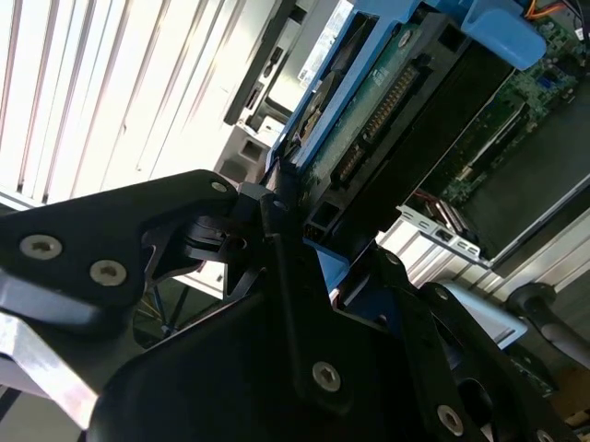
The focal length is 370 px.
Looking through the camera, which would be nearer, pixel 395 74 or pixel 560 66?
pixel 395 74

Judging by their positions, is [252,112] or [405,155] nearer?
[405,155]

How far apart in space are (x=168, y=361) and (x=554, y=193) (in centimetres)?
44.3

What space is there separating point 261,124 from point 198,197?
0.821 feet

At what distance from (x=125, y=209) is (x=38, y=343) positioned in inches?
1.36

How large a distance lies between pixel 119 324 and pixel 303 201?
8.3 cm

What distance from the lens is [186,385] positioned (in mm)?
61

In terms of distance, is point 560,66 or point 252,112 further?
point 560,66

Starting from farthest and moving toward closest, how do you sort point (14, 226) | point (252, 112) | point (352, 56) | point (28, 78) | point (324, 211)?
point (28, 78)
point (252, 112)
point (352, 56)
point (324, 211)
point (14, 226)

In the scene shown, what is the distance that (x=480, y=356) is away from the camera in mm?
104

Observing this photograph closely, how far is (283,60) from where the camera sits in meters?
0.316

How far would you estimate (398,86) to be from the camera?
109mm

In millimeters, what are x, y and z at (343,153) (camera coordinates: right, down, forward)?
(17, -22, 122)

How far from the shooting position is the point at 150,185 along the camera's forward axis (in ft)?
0.327

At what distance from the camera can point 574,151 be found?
39.3 centimetres

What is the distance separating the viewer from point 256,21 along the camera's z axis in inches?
17.64

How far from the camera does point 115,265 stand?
0.074m

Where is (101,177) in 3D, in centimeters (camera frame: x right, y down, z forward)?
(-30.3, -6.5, 57.4)

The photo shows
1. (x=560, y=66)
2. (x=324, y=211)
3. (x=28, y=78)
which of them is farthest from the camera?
(x=28, y=78)

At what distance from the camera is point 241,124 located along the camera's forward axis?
13.59 inches

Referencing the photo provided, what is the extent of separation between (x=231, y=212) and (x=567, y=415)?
259.1 centimetres

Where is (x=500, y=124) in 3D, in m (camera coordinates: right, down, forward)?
(0.240, -0.109, 0.420)

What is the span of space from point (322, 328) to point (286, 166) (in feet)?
0.311
